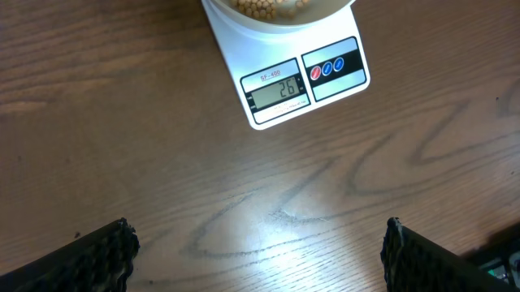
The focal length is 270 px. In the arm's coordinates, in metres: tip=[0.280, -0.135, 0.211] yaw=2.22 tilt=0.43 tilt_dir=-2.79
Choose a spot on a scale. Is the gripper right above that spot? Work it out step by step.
Scale: pixel (298, 69)
Where the gripper would land: (237, 166)
Gap right in the picture ~ 0.066 m
Gap up in the picture ~ 0.110 m
Picture right, in the arm's axes = (cos(yaw), sin(yaw)) = (cos(2.22), sin(2.22)) = (-0.605, 0.797)
Picture up, in the arm's axes = (-sin(yaw), cos(yaw)) = (-0.797, -0.605)
Move = gap right * picture right + gap up * picture up = 0.066 * (-0.605, 0.797) + 0.110 * (-0.797, -0.605) = (-0.128, -0.014) m
Goal = tip + move = (0.280, -0.135) + (-0.128, -0.014) = (0.152, -0.149) m
Length of the move = sqrt((-0.128)**2 + (-0.014)**2) = 0.129 m
Lined up (within 0.02 m)? 0.129 >= 0.02, so no
